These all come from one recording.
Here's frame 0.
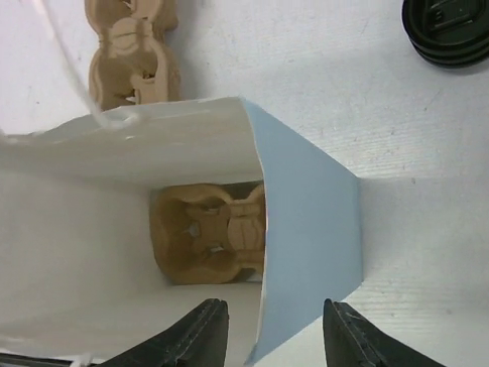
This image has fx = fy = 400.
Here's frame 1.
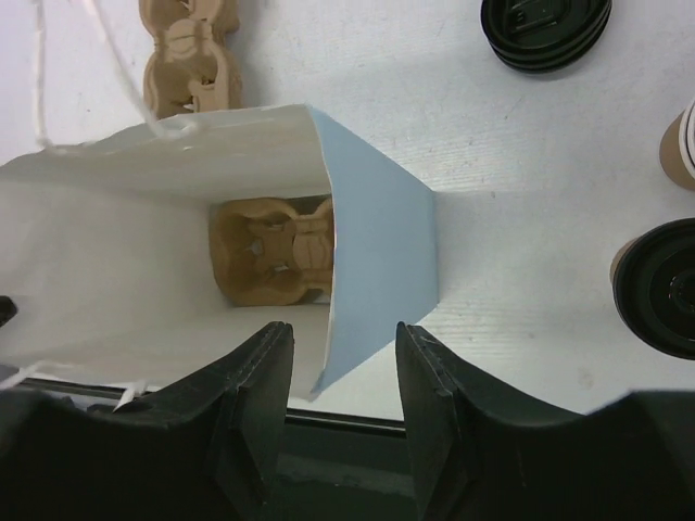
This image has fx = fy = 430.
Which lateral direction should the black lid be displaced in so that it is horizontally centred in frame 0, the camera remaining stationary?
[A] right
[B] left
B

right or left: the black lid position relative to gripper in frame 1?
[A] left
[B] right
B

